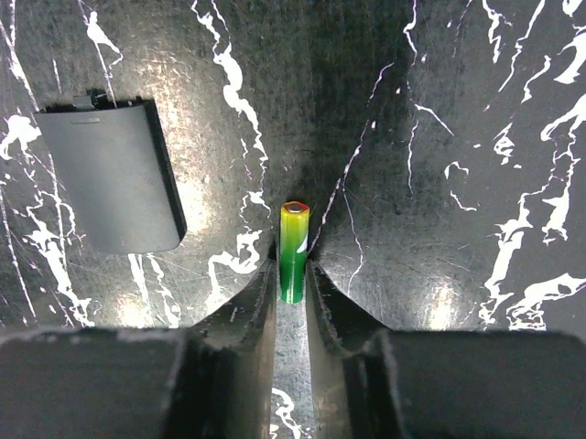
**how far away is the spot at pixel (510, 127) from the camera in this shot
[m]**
0.118 m

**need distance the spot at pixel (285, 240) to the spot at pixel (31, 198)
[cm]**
10.0 cm

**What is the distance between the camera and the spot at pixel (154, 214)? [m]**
0.135 m

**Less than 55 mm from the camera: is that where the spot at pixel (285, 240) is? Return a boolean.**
false

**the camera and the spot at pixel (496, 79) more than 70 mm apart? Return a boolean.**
true

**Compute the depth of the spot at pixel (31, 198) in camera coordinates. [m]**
0.138 m

